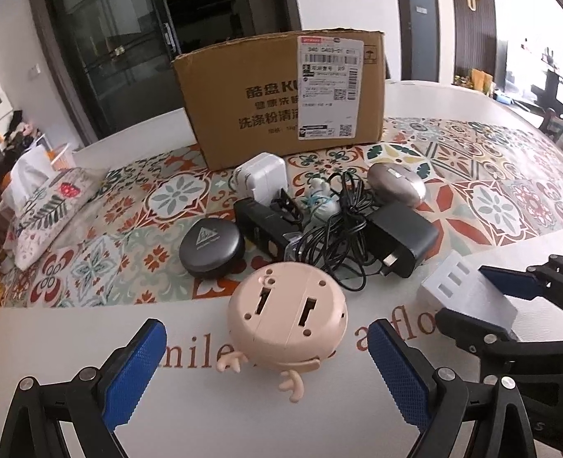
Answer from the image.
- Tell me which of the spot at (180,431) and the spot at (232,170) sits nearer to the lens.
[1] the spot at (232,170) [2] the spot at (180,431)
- [2]
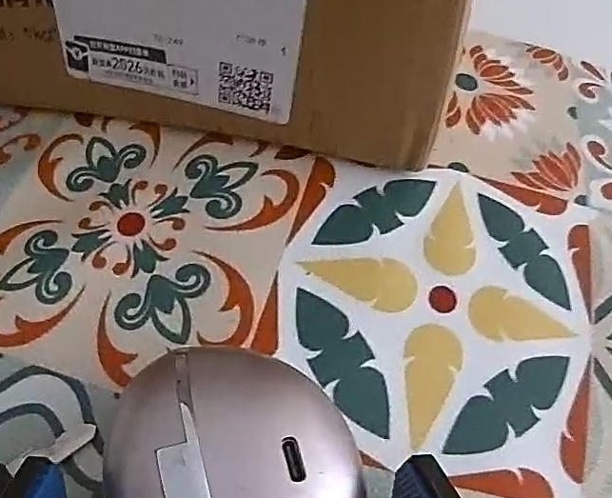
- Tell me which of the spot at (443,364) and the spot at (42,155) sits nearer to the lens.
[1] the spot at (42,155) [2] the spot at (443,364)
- [2]
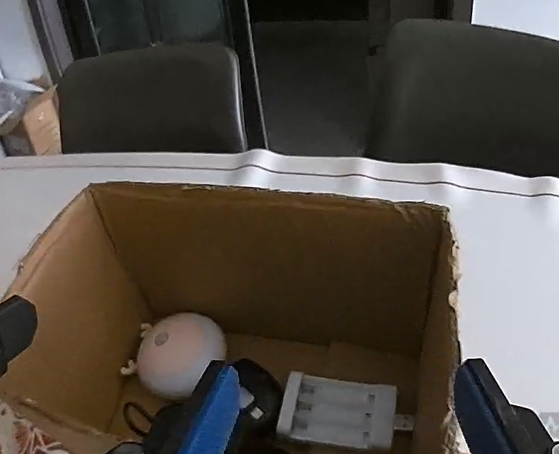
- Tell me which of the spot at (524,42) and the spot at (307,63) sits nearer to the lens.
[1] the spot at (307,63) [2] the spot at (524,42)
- [2]
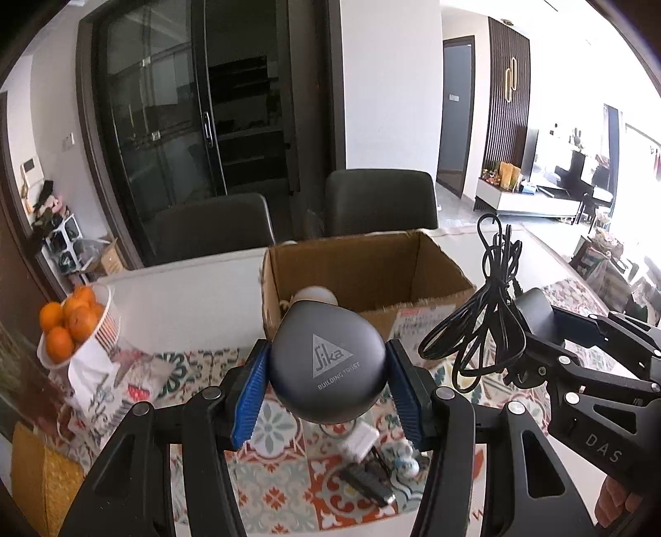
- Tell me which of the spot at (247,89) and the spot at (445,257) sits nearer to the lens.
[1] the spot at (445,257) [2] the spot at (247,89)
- [1]
